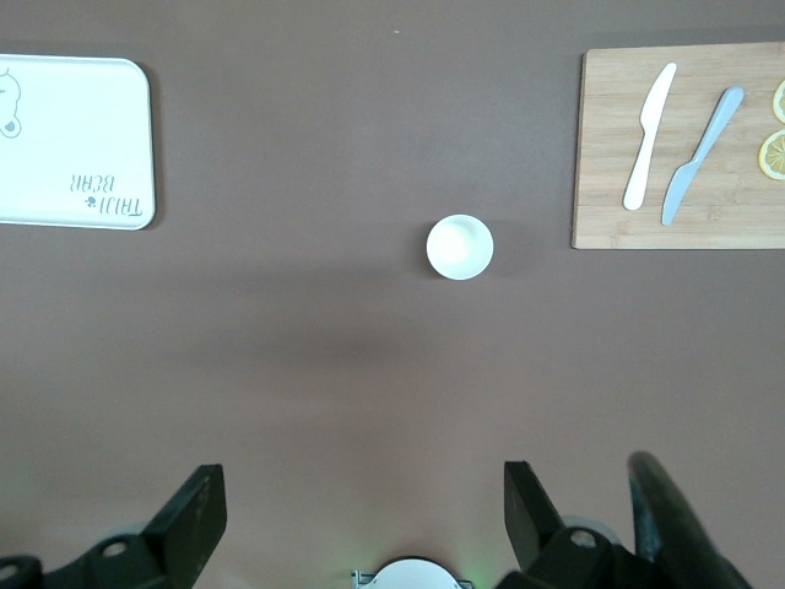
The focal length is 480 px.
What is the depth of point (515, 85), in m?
0.59
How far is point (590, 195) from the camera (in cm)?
59.4
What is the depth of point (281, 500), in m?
0.73
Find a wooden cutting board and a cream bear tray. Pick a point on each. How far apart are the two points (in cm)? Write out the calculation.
Wooden cutting board: pixel (681, 147), depth ≈ 57.4 cm
Cream bear tray: pixel (74, 140), depth ≈ 64.2 cm
Offset across the image ≈ 78.8 cm
Depth offset = 64.2 - 57.4 = 6.8 cm
Distance = sqrt(offset across the image^2 + depth offset^2) = sqrt(78.8^2 + 6.8^2) = 79.1 cm
